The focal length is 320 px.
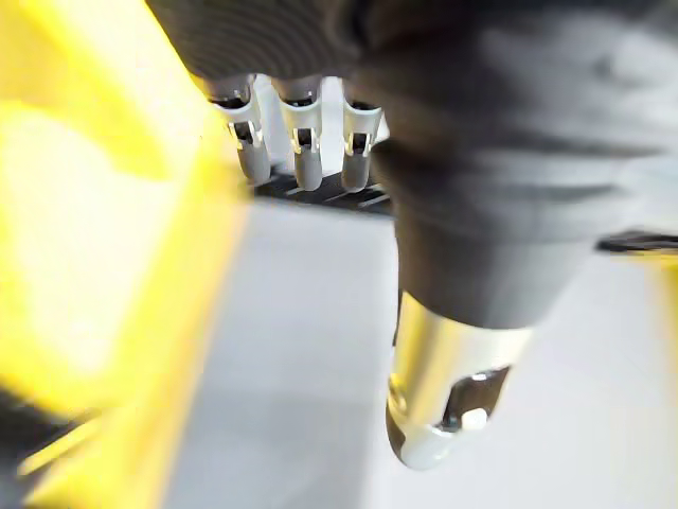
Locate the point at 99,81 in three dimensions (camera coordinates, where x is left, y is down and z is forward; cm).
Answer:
(10.5, -7.7, 13.5)

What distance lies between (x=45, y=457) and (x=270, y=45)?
0.187m

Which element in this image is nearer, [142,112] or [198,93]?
[142,112]

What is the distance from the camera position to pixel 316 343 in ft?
1.937

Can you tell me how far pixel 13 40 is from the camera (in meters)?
0.093

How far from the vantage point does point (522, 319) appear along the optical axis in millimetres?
80

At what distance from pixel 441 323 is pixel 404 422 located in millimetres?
51

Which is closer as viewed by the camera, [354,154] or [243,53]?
[243,53]

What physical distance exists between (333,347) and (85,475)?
0.442 m

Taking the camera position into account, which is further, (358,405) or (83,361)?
(358,405)

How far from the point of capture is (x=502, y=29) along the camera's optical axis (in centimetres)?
4.5

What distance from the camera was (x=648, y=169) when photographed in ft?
0.894

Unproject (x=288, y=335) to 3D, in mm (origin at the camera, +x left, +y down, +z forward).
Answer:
(109, 132, 586)

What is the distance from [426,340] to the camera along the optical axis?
0.088 m

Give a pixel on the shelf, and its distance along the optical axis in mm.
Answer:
(96, 266), 155 mm

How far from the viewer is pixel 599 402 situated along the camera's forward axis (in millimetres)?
623

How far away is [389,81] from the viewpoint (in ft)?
0.191

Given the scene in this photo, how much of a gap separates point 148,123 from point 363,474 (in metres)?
0.558
